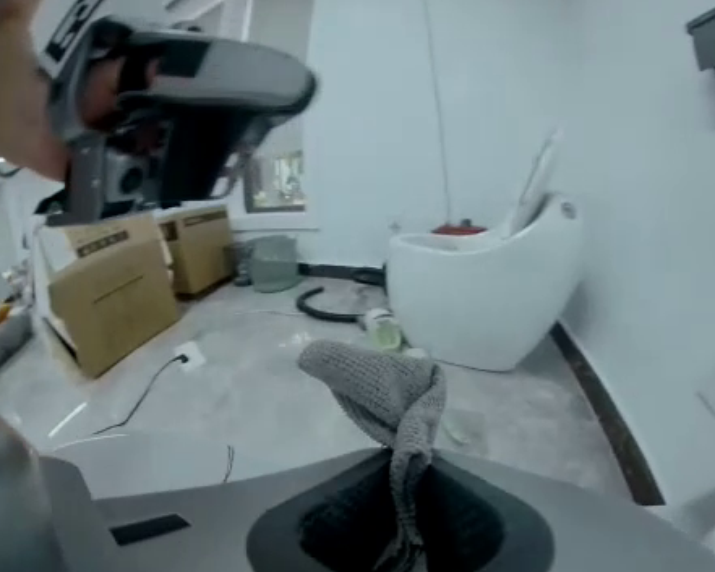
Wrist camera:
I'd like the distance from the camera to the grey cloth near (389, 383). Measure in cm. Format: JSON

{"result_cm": 9.9}

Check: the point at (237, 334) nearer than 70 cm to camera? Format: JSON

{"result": false}

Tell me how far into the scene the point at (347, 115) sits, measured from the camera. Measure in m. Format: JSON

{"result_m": 1.516}

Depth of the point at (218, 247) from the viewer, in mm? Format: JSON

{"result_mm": 1703}

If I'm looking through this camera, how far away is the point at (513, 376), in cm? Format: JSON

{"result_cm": 73.9}

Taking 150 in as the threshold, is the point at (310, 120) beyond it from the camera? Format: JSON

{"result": false}

